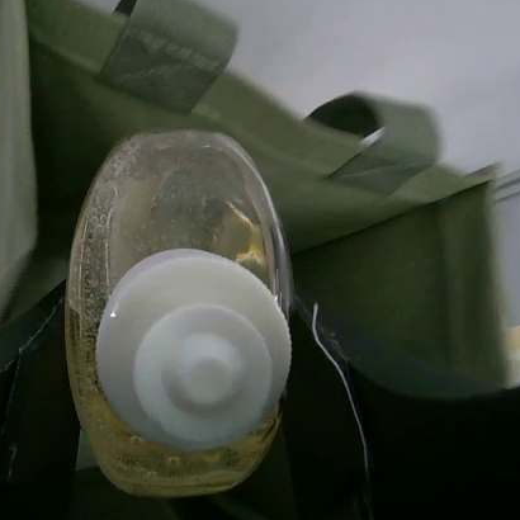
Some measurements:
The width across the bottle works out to 4.9 centimetres.
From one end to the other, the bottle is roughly 9.2 centimetres.
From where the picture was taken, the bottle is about 9.2 centimetres away.
